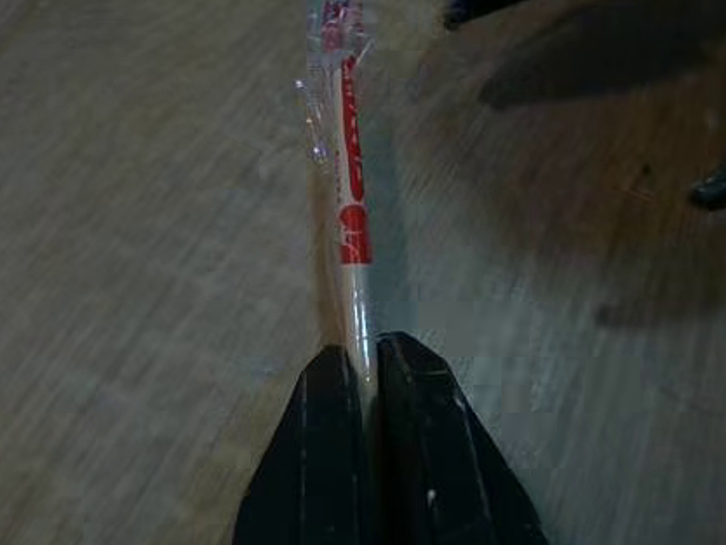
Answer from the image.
- camera-to-surface at [30, 511] distance: 10.0 cm
- depth at the surface at [719, 173]: 11.9 cm
- sensor-to-surface at [510, 33] distance: 16.1 cm
